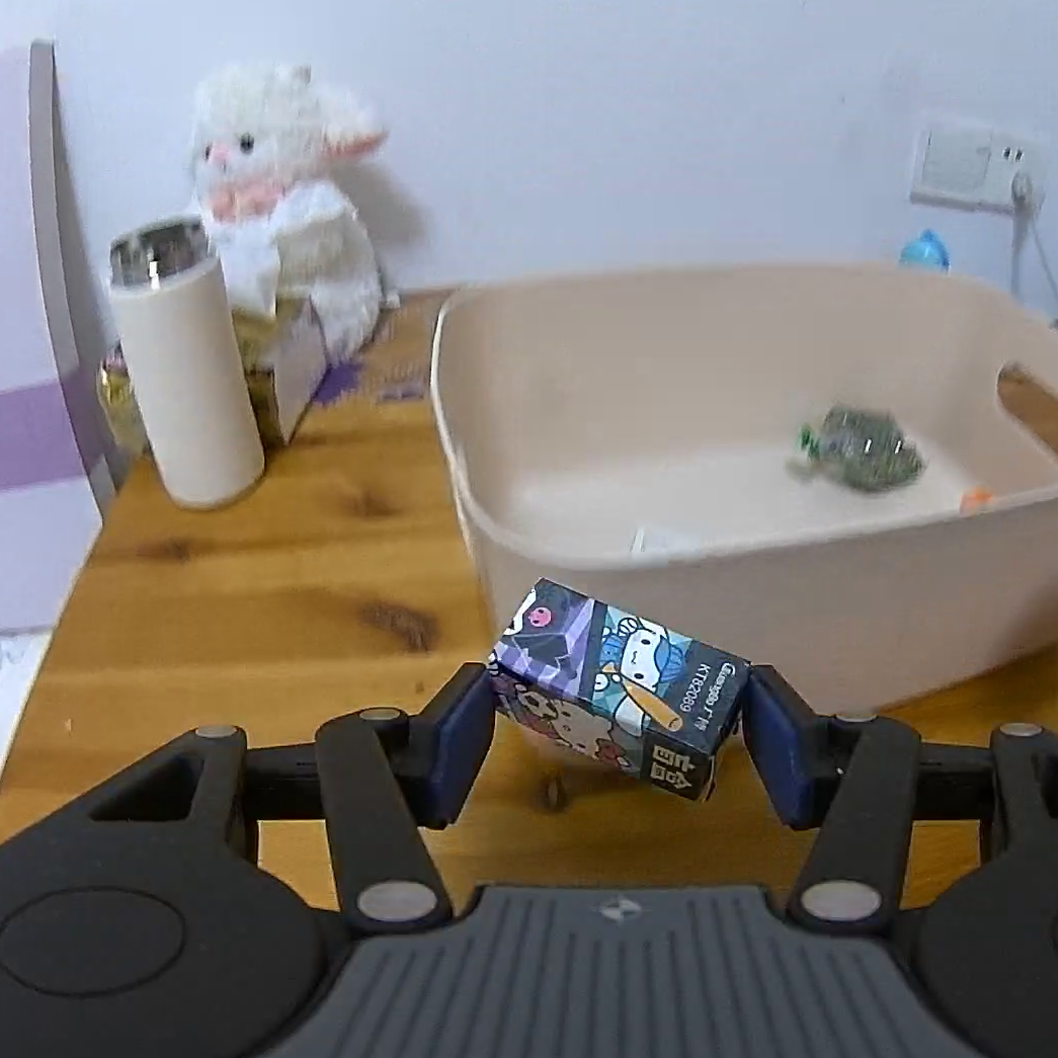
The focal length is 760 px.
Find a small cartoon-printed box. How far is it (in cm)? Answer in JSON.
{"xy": [645, 700], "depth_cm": 13.5}
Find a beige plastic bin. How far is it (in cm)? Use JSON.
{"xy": [622, 421], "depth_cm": 38.8}
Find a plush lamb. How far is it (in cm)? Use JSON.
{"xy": [273, 134], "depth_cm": 42.9}
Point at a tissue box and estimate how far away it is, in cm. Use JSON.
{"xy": [285, 352], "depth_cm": 42.5}
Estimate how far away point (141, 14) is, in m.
0.41
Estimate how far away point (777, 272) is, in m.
0.37
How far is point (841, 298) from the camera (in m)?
0.38
